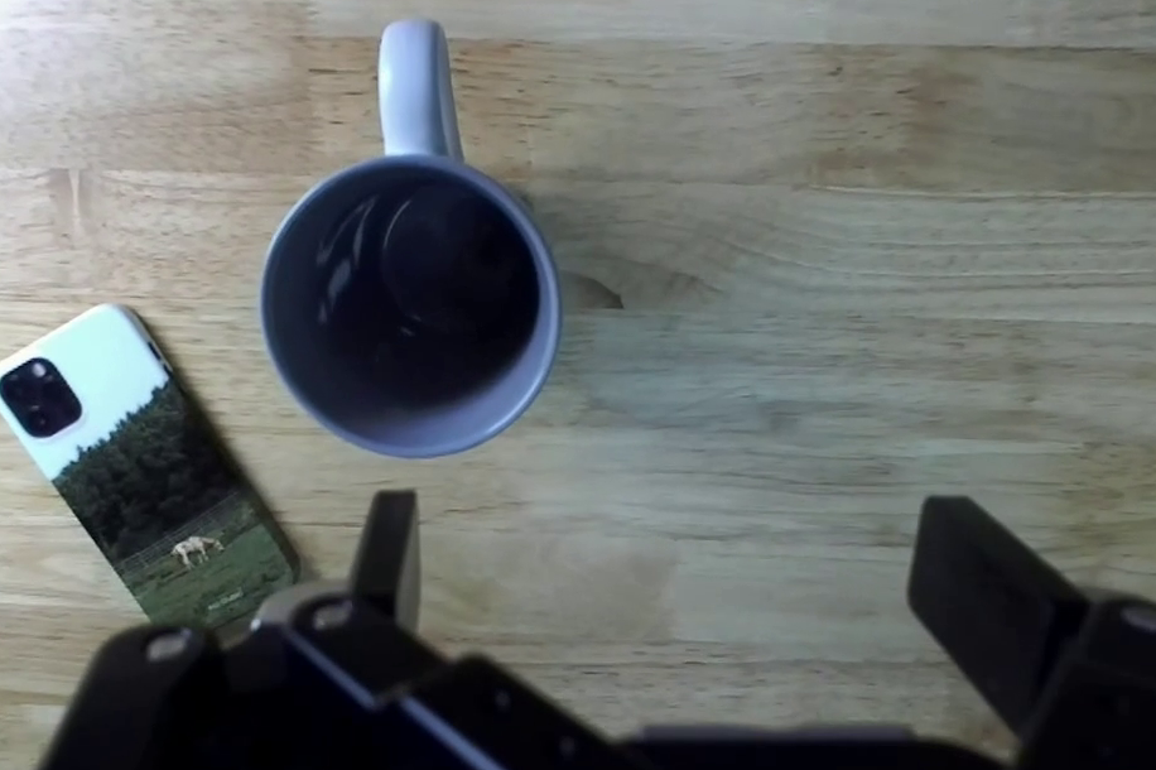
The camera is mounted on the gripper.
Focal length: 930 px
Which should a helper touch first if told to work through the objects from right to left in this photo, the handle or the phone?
the handle
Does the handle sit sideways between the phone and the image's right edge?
yes
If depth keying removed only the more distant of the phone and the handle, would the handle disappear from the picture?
no
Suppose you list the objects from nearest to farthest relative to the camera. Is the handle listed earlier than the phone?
yes
